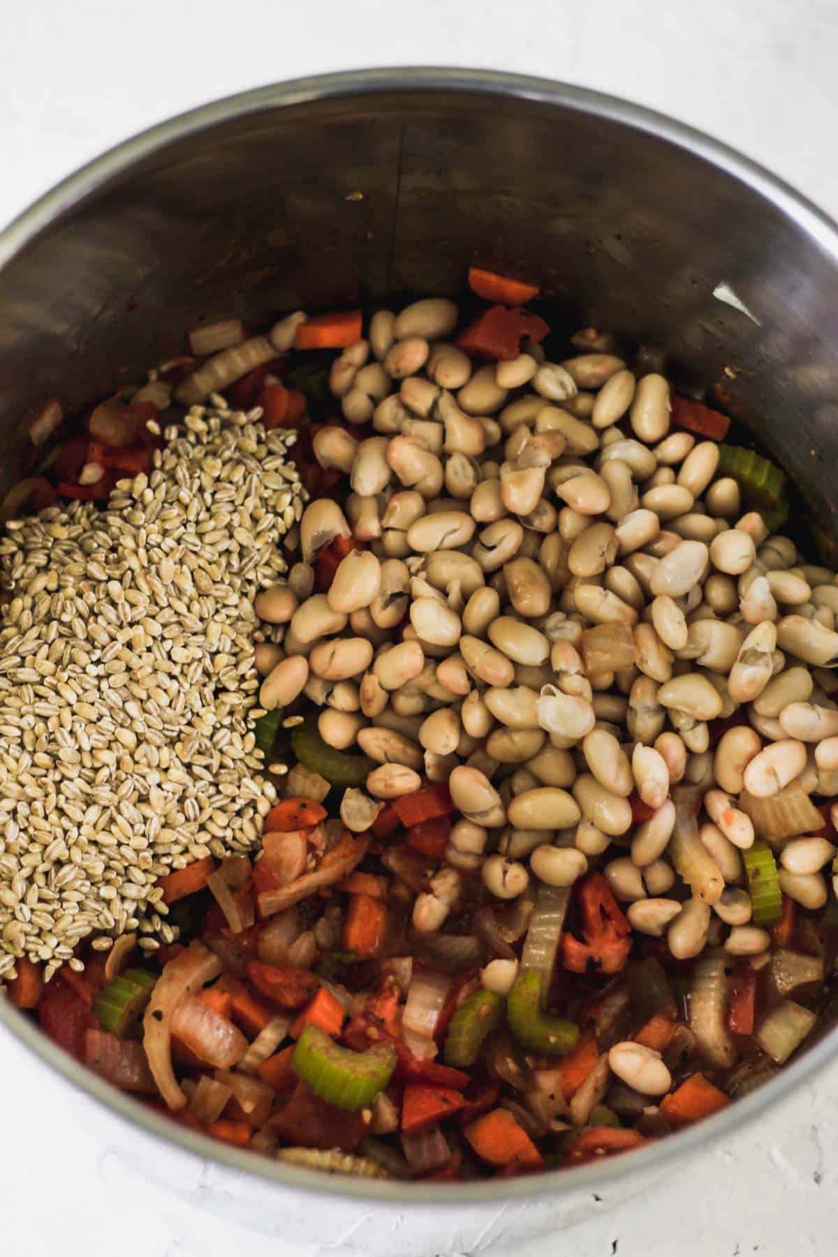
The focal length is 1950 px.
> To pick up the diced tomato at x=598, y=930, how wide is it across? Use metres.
0.017 metres
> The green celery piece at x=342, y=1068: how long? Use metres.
0.023 metres
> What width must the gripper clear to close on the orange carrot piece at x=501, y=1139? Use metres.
0.013 metres
